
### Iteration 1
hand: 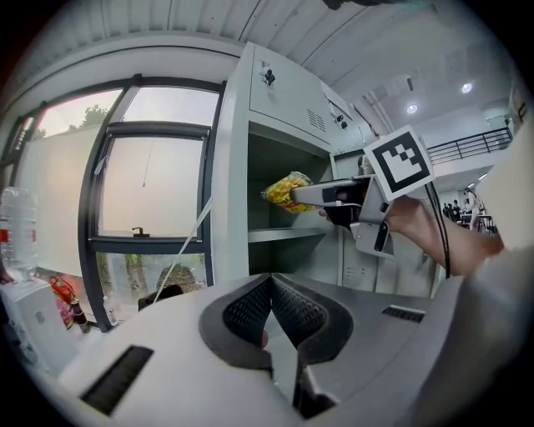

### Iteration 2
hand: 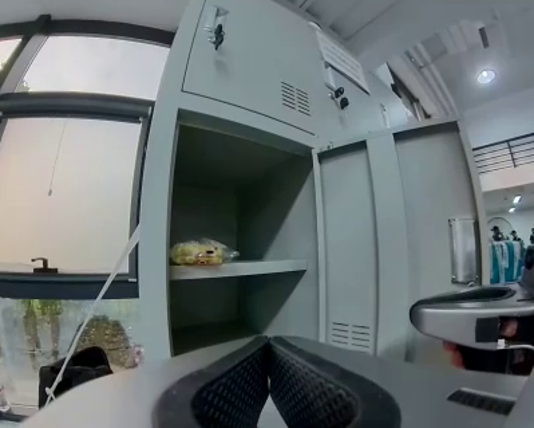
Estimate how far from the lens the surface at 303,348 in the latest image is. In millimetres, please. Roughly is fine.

81

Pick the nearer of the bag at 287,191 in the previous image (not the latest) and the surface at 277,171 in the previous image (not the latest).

bag at 287,191 in the previous image (not the latest)

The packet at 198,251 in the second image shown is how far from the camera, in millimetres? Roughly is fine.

267

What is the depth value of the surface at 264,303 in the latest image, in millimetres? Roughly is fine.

499

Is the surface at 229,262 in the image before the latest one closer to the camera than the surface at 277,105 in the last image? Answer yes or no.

Yes.

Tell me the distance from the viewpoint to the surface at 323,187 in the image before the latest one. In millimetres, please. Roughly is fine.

158

